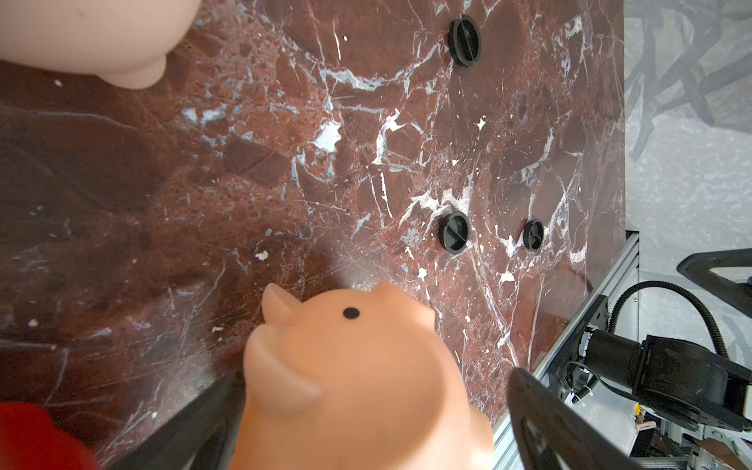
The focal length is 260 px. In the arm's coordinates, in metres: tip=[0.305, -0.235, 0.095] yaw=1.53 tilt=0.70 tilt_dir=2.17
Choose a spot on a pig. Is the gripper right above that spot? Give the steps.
Pig: at (360, 376)
Spot straight below the gripper: (299, 312)
Offset right in the picture: about -0.007 m (as if seen from straight overhead; perspective puts the point's pixel right of the landing spot)
Offset up in the picture: about 0.006 m (as if seen from straight overhead; perspective puts the point's pixel below the landing spot)
Picture right, in the arm's axes = (cos(yaw), sin(yaw)) = (cos(1.53), sin(1.53)) = (0.041, 0.999)
Picture up, in the arm's axes = (-sin(yaw), cos(yaw)) = (-0.999, 0.041)
Move = offset right * picture right + offset up * picture up = -0.007 * (0.041, 0.999) + 0.006 * (-0.999, 0.041) = (-0.006, -0.007) m
Goal = tip + move = (0.305, -0.235) + (-0.006, -0.007) = (0.299, -0.242) m
Length of the move = sqrt((-0.006)^2 + (-0.007)^2) = 0.009 m
Lined up (within 0.02 m)? 0.009 < 0.02, so yes
